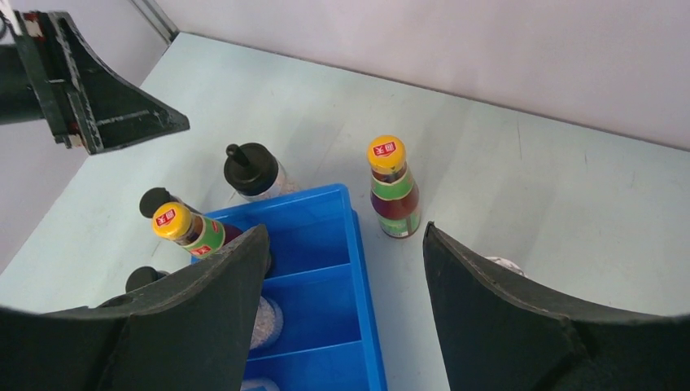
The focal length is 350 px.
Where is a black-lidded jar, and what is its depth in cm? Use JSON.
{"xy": [257, 177], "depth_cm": 41.1}
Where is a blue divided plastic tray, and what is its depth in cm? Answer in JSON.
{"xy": [322, 358], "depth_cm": 41.4}
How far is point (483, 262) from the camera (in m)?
0.103
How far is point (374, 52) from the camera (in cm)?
53.3
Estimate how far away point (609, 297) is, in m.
0.386
